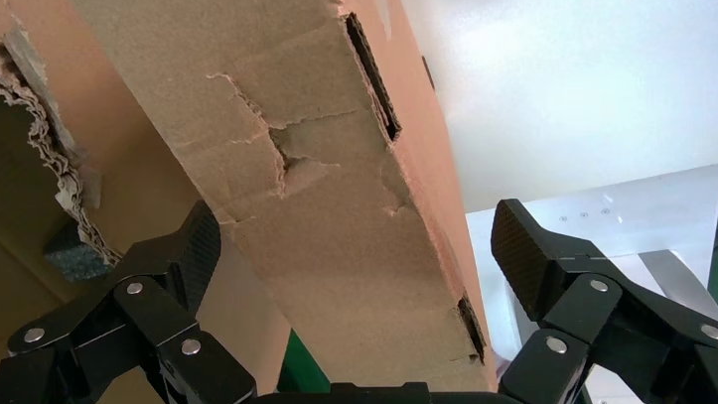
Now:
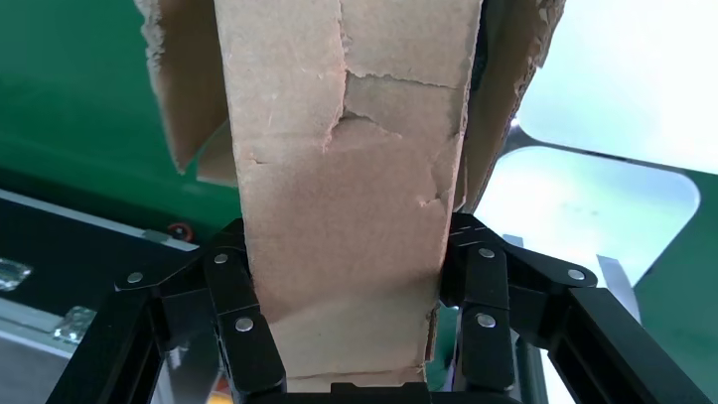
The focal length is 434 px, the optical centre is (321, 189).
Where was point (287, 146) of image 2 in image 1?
moved
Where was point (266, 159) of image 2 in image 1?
moved
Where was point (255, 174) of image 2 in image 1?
moved
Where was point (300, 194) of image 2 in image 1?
moved
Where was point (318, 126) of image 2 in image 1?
moved
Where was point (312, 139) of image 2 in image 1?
moved
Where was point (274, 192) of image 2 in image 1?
moved
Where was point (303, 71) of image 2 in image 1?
moved
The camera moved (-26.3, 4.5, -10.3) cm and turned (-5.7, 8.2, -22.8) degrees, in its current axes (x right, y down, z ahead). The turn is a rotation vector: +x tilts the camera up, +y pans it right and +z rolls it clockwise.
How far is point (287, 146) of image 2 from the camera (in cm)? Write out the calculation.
In image 1: it moved, so can't triangulate
Depth by eye ~ 10.5 cm
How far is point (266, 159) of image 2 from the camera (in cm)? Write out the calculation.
In image 1: it moved, so can't triangulate
Depth by eye ~ 10.6 cm
